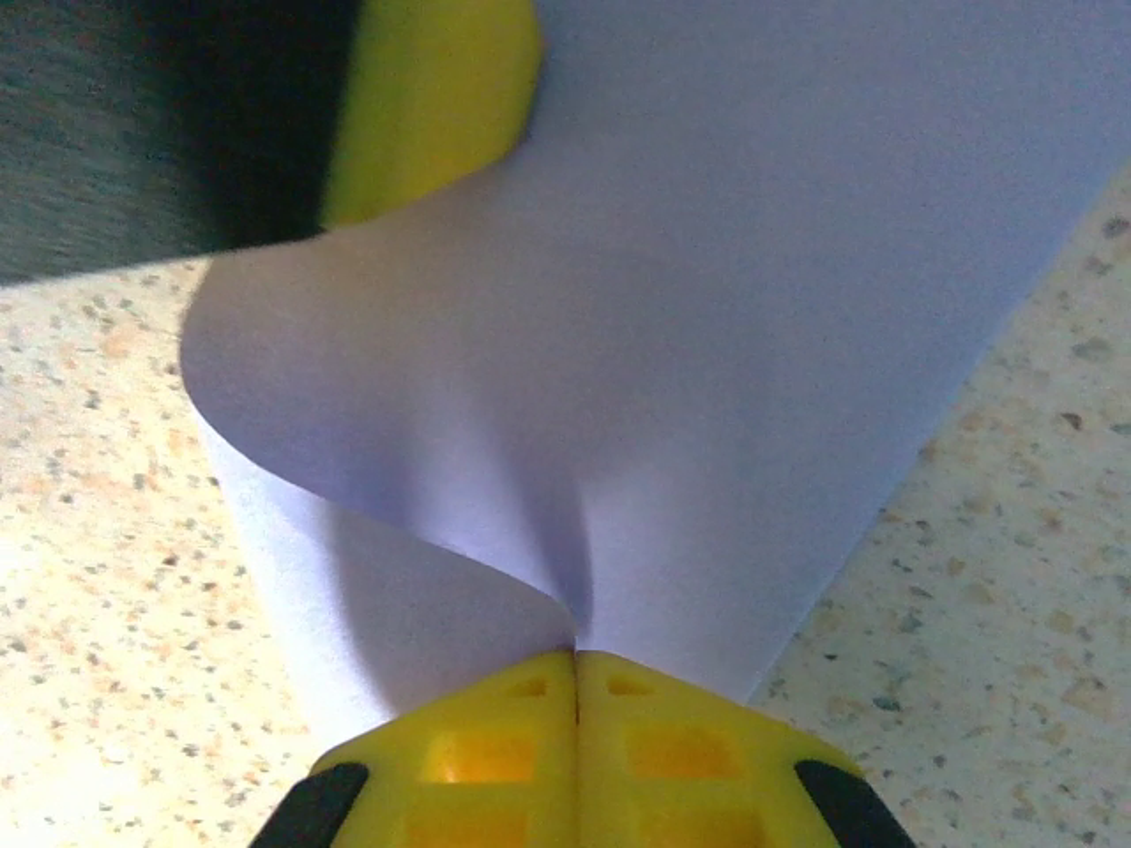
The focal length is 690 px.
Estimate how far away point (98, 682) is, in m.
0.137
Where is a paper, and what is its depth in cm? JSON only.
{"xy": [633, 371], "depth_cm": 9.4}
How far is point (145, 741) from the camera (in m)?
0.135
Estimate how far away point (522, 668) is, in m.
0.083
